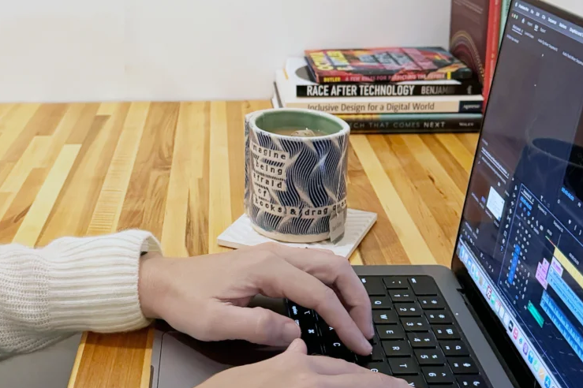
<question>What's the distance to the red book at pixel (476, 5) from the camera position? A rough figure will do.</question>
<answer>Depth: 1.2 m.</answer>
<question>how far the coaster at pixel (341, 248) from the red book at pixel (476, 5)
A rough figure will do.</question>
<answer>It comes to 0.4 m.</answer>
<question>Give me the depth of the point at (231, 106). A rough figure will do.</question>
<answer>Looks like 1.4 m.</answer>
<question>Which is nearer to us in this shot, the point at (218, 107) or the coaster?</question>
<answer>It looks like the coaster is nearer.</answer>
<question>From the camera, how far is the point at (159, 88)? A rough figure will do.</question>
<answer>I'd say 1.4 m.</answer>
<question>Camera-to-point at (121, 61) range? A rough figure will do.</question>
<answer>Depth: 1.4 m.</answer>
